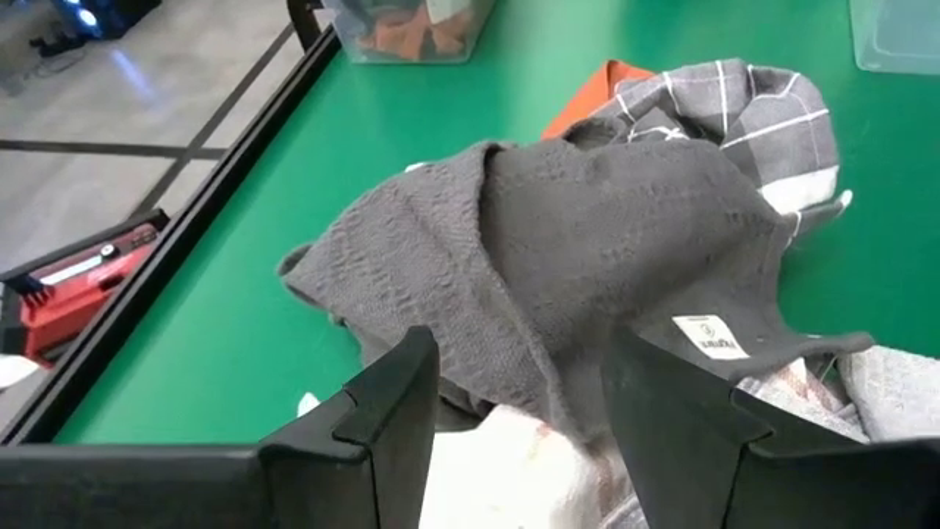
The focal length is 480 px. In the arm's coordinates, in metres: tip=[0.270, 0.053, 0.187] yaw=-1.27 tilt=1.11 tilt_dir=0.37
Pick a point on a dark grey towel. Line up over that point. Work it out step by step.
Dark grey towel: pixel (520, 247)
Where the gripper would land: (538, 494)
Gap right in the picture ≈ 0.003 m
Gap up in the picture ≈ 0.104 m
Picture right, in the arm's axes = (cos(yaw), sin(yaw)) = (cos(-1.27), sin(-1.27)) = (0.296, -0.955)
Picture up, in the arm's axes = (-sin(yaw), cos(yaw)) = (0.955, 0.296)
Move = gap right × picture right + gap up × picture up = 0.003 × (0.296, -0.955) + 0.104 × (0.955, 0.296) = (0.100, 0.028) m
Goal = tip + move = (0.270, 0.053) + (0.100, 0.028) = (0.370, 0.081) m
Length of the move = √(0.100² + 0.028²) = 0.104 m
Lined up before the move (within 0.02 m)? 0.104 ≥ 0.02, so no
